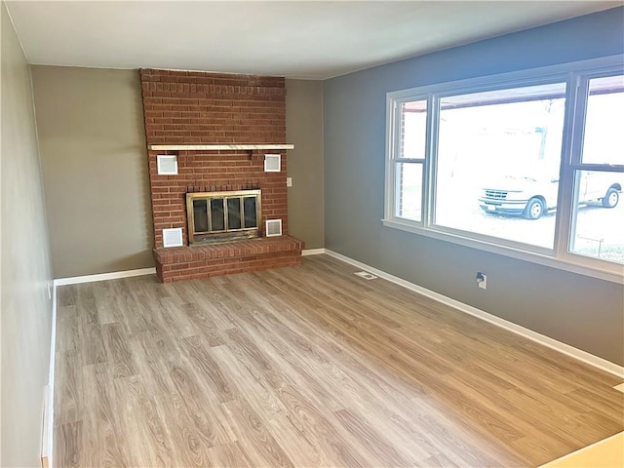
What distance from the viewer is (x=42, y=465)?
1.86m

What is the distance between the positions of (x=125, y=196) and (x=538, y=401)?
4498 millimetres

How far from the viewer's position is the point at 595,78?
2982 millimetres

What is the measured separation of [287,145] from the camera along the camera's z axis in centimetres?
571

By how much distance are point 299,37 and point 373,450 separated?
9.39ft

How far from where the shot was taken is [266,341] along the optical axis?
3.54 m

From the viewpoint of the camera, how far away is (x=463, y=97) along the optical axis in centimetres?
408

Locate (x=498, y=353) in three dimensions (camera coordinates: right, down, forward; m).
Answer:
(1.35, 0.86, 3.28)

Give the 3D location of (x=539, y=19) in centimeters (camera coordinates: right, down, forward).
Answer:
(152, -143, 303)

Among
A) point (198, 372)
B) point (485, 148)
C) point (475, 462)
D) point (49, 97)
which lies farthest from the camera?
point (49, 97)

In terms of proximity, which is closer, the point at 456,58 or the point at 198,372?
the point at 198,372

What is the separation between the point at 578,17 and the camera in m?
2.98

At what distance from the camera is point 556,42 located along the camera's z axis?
3.15m

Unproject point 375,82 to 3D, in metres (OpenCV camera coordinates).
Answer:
(0.71, -1.68, 5.01)

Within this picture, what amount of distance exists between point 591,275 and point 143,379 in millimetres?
3059

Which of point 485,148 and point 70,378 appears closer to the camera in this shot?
point 70,378

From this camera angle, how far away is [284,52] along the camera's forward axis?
403cm

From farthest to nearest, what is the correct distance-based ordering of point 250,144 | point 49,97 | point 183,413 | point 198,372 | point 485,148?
point 250,144
point 49,97
point 485,148
point 198,372
point 183,413

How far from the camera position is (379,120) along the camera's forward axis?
5.03 meters

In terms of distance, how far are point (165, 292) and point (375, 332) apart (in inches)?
91.9

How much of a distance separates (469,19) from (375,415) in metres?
2.59

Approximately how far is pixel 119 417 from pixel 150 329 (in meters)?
1.28

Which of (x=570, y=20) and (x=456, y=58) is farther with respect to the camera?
(x=456, y=58)
